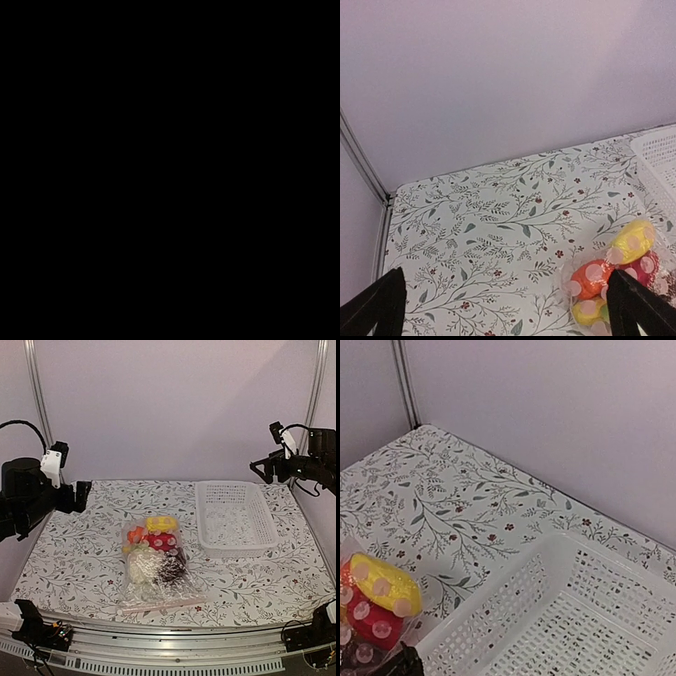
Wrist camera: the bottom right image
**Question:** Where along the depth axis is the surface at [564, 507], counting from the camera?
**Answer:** 0.612 metres.

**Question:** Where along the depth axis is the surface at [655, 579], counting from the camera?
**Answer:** 0.353 metres.

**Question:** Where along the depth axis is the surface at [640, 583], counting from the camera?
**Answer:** 0.365 metres.

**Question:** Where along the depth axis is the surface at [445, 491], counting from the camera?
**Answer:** 0.677 metres.

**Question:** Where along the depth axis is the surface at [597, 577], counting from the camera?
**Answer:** 0.416 metres.

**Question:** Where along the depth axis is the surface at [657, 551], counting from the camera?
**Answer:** 0.510 metres.

